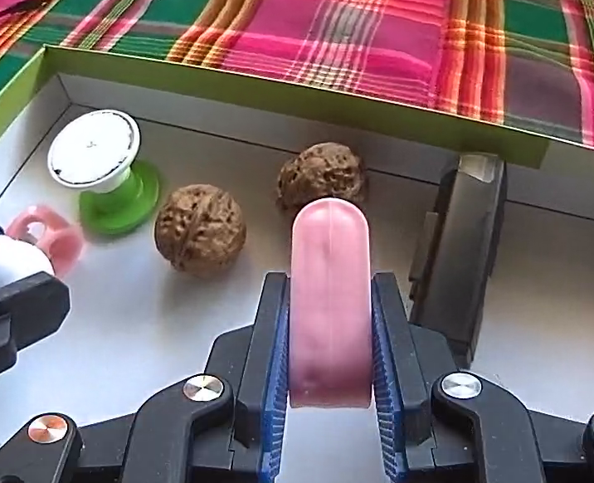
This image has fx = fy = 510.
Distance (the black clip-like block located at (460, 252), the point at (533, 77)) ... 12.1cm
camera range to the black clip-like block located at (460, 252) ... 13.5cm
depth to the point at (533, 77) ... 20.5cm
nearer to lens (the point at (245, 343) / the point at (40, 26)) ... The point at (245, 343)
far object the point at (558, 50) vs the point at (557, 167) ... The point at (558, 50)
depth margin the point at (346, 130) over the point at (22, 323) ... 5.3cm
